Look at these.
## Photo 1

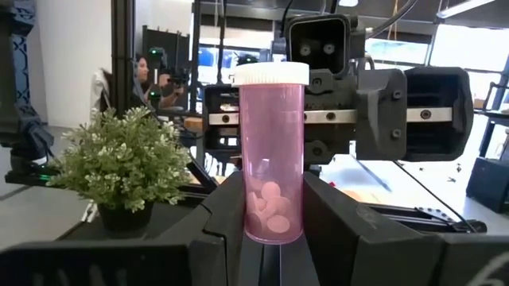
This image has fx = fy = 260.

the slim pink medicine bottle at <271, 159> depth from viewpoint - 0.088m
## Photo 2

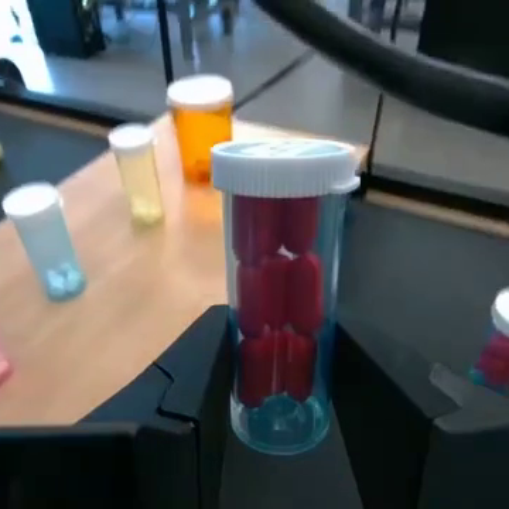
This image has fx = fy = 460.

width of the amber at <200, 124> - 0.041m
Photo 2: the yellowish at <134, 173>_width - 0.024m
